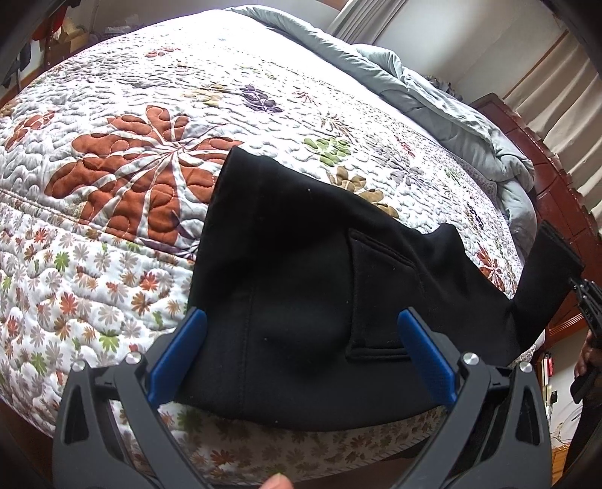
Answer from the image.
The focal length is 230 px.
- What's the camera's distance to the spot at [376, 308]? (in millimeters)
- Around 164 mm.
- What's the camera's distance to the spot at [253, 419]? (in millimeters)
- Around 88 mm.
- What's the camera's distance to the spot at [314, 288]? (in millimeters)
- Around 144 mm.
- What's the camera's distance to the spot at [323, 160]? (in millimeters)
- Around 279 mm.
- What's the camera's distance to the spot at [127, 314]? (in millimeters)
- Around 104 mm.
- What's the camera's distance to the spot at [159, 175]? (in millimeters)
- Around 155 mm.
